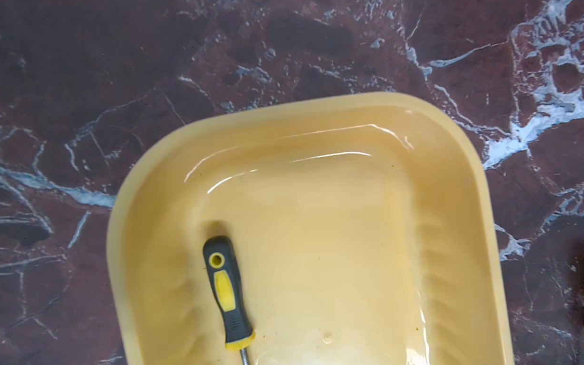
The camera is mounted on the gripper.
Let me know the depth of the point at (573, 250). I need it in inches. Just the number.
8.2
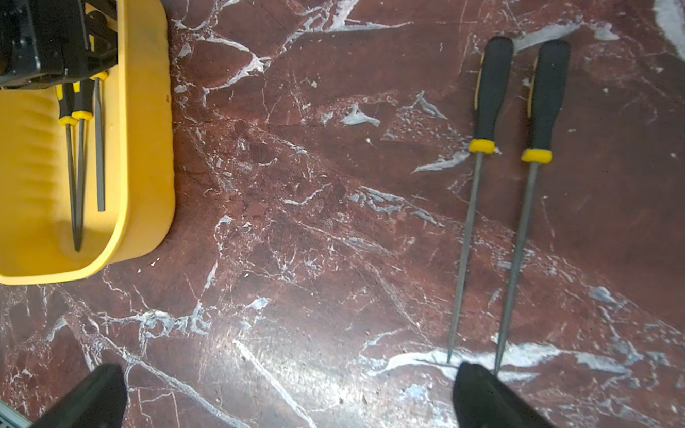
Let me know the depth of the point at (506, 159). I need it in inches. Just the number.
8.7
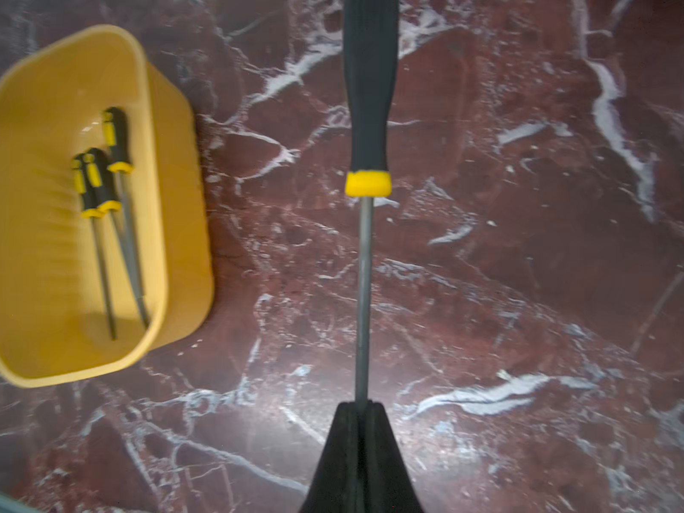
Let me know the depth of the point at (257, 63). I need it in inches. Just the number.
10.7
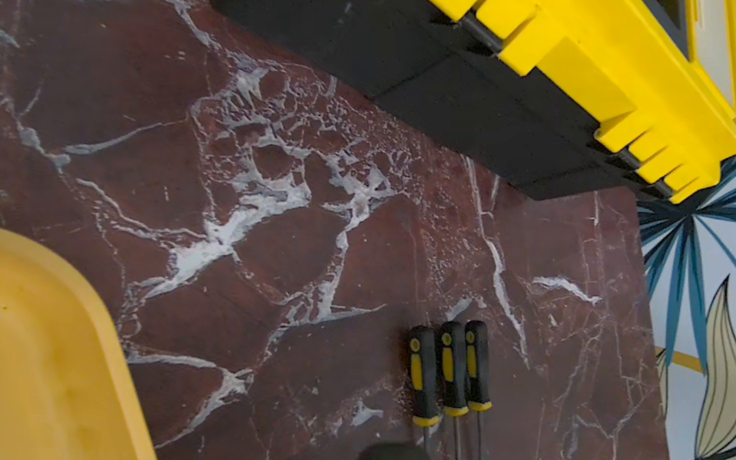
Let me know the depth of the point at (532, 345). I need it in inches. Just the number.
18.0
